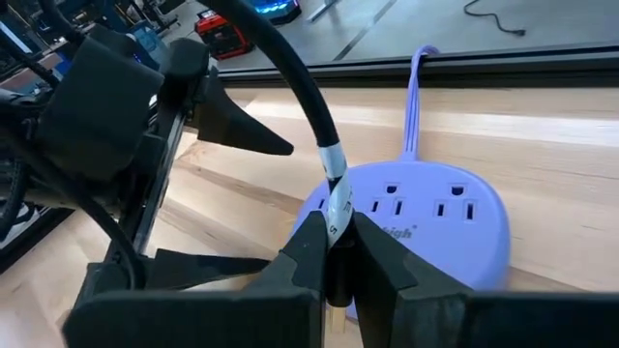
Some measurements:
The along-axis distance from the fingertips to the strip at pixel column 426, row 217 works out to 1.4 in.
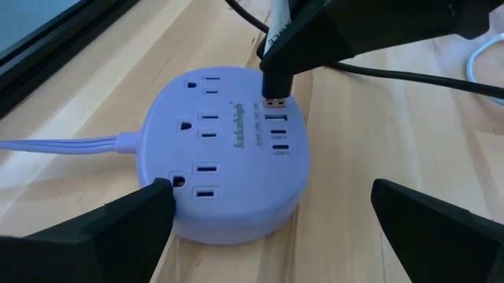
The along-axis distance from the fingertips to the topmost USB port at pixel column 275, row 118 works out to 1.3 in.
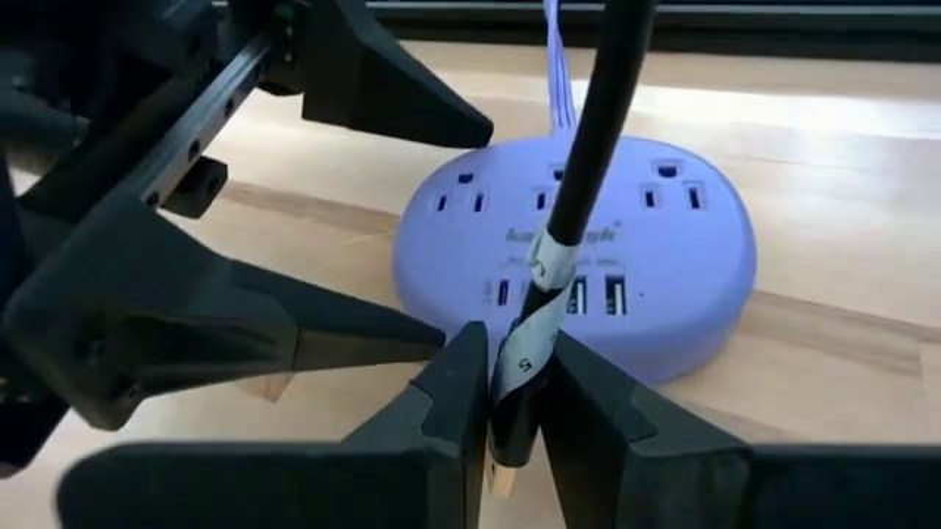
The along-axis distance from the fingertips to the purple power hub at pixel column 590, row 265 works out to 1.2 in.
